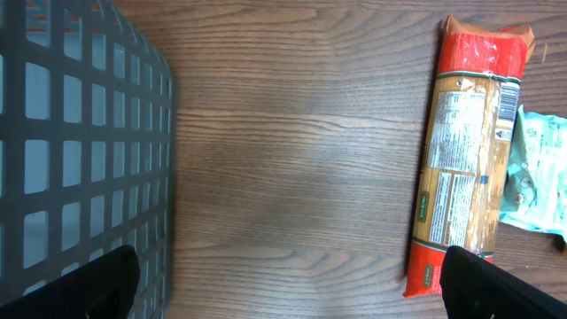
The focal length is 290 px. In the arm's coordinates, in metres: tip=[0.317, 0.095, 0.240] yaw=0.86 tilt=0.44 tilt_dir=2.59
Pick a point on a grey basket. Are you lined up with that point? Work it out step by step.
Grey basket: pixel (87, 87)
Going straight down, the gripper lands at: (299, 185)
Error right in the picture ≈ -0.139 m
Error up in the picture ≈ 0.078 m
Picture right, in the arm's axes = (cos(yaw), sin(yaw)) = (cos(0.86), sin(0.86)) = (0.652, 0.758)
Picture up, in the arm's axes = (-sin(yaw), cos(yaw)) = (-0.758, 0.652)
Move = error right * picture right + error up * picture up = -0.139 * (0.652, 0.758) + 0.078 * (-0.758, 0.652) = (-0.150, -0.055) m
Goal = tip + move = (0.317, 0.095) + (-0.150, -0.055) = (0.167, 0.040) m
Length of the move = sqrt((-0.150)^2 + (-0.055)^2) = 0.160 m
Lined up (within 0.02 m)? 0.160 >= 0.02, so no
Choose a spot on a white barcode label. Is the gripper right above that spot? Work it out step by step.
White barcode label: pixel (508, 88)
Going straight down, the gripper lands at: (299, 185)
Error right in the picture ≈ 0.212 m
Error up in the picture ≈ 0.108 m
Picture right, in the arm's axes = (cos(yaw), sin(yaw)) = (cos(0.86), sin(0.86)) = (0.652, 0.758)
Picture up, in the arm's axes = (-sin(yaw), cos(yaw)) = (-0.758, 0.652)
Move = error right * picture right + error up * picture up = 0.212 * (0.652, 0.758) + 0.108 * (-0.758, 0.652) = (0.056, 0.231) m
Goal = tip + move = (0.317, 0.095) + (0.056, 0.231) = (0.373, 0.326) m
Length of the move = sqrt(0.056^2 + 0.231^2) = 0.238 m
Lined up (within 0.02 m)? 0.238 >= 0.02, so no
